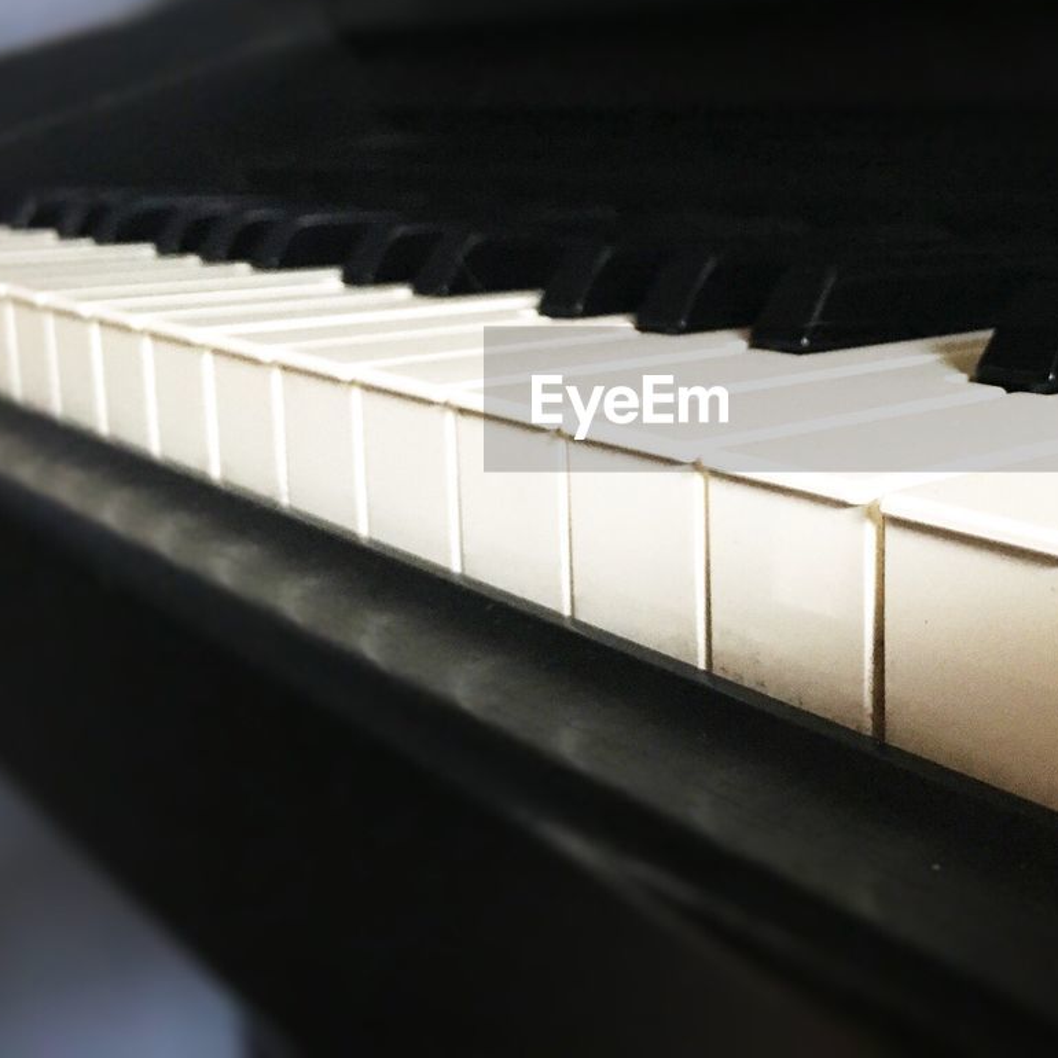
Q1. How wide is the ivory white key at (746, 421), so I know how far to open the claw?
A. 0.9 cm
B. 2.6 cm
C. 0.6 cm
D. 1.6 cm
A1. B

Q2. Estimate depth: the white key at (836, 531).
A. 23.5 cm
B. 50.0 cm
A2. A

